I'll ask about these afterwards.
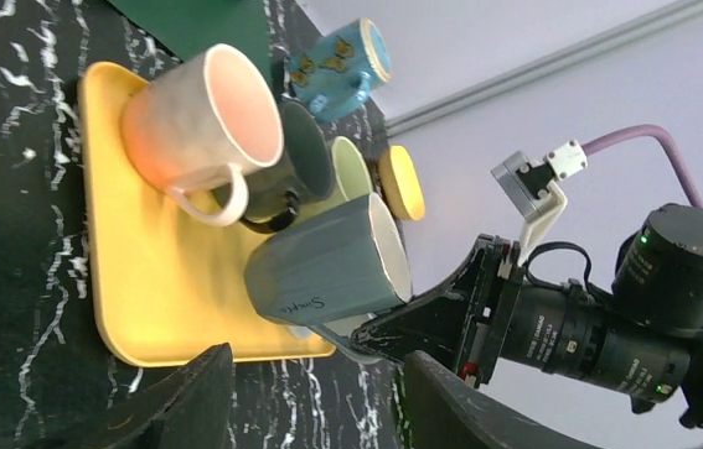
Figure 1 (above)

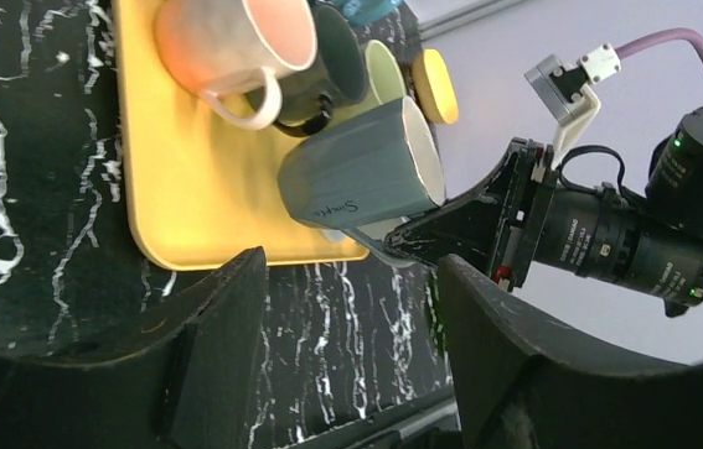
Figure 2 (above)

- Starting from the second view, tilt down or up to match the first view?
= up
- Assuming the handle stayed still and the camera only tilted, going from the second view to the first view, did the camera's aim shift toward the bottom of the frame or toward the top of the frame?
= toward the top of the frame
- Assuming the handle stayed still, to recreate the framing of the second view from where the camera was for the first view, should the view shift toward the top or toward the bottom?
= toward the bottom
